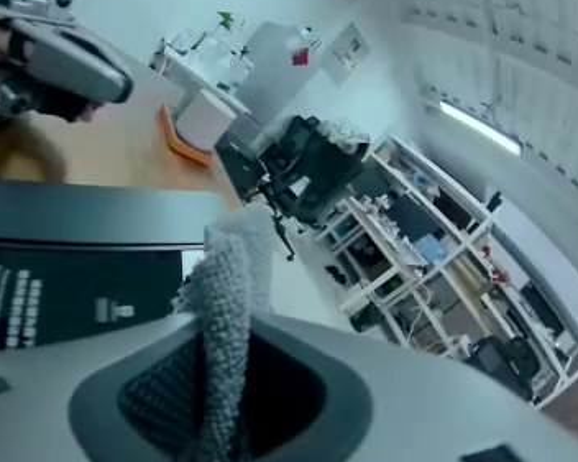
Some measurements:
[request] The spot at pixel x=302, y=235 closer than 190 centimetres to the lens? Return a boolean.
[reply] False
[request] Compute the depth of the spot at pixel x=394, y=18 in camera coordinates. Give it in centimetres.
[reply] 232.5 centimetres.
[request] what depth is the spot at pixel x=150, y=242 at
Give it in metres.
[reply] 0.124 metres.
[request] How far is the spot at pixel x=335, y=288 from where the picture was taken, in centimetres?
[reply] 280.9 centimetres.
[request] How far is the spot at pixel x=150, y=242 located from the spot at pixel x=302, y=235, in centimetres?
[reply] 299.2 centimetres.
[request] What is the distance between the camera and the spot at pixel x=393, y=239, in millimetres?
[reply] 2653 millimetres.
